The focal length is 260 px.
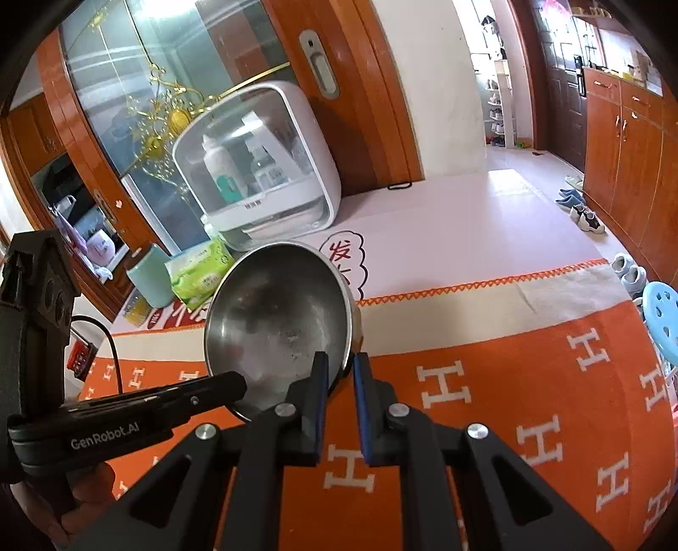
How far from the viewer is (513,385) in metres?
0.190

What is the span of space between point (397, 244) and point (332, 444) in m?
0.287

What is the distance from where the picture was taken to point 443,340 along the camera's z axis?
250 mm

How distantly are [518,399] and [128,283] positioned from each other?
1814 mm

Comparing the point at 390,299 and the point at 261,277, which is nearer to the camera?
the point at 261,277

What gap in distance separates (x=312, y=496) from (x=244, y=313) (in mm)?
176

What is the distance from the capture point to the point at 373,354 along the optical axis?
10.59 inches

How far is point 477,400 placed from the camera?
197mm

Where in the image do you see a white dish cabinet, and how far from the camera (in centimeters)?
[263, 170], 40.4 centimeters

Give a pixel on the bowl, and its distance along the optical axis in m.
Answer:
(280, 322), 0.179 m

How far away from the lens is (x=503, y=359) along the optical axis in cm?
21.1

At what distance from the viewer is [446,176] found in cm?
48.3

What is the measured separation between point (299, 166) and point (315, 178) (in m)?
0.034

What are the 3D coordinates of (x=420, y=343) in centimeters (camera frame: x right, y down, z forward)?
(8.5, 5.4, 25.8)

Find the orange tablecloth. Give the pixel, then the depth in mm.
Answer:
[530, 382], 184 mm

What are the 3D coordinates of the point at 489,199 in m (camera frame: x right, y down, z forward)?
(0.267, -0.165, 0.385)

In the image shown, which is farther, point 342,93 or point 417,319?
point 342,93

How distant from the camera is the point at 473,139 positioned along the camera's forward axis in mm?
422

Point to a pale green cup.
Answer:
[151, 276]

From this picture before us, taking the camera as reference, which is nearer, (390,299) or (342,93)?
(390,299)

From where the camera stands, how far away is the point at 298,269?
0.169 meters

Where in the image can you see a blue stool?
(661, 314)
